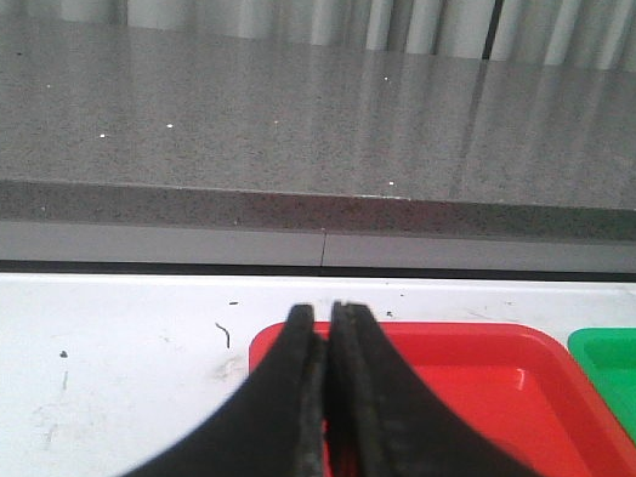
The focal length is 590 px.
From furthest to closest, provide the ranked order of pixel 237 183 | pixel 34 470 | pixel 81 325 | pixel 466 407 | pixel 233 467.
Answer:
pixel 237 183 > pixel 81 325 > pixel 466 407 > pixel 34 470 > pixel 233 467

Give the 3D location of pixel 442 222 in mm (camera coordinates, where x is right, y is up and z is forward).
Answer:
(124, 16, 588)

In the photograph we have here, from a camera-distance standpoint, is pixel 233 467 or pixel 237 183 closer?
pixel 233 467

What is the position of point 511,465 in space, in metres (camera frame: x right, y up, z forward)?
(0.022, -0.026, 0.069)

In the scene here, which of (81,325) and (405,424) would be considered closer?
(405,424)

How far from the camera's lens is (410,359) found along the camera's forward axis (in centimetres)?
50.3

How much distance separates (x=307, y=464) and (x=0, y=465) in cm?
39.6

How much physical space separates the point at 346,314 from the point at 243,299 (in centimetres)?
46.1

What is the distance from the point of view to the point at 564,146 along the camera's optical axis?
2.424 feet

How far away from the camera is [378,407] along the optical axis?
0.267 feet

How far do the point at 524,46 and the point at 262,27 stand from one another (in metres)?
0.498

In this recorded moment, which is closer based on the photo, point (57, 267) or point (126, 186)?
point (126, 186)

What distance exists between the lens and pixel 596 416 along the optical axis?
0.437m

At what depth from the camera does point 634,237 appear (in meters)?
0.613

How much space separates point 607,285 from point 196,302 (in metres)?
0.436

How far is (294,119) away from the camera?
2.383ft

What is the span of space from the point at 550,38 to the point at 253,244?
794mm

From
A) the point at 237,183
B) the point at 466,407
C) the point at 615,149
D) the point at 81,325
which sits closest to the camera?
the point at 466,407

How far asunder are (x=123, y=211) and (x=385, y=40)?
691 millimetres

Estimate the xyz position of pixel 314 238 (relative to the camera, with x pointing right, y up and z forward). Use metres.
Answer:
(-0.003, 0.000, 0.594)

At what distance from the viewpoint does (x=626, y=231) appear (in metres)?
0.609

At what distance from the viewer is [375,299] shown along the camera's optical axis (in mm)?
586

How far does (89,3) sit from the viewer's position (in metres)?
1.009
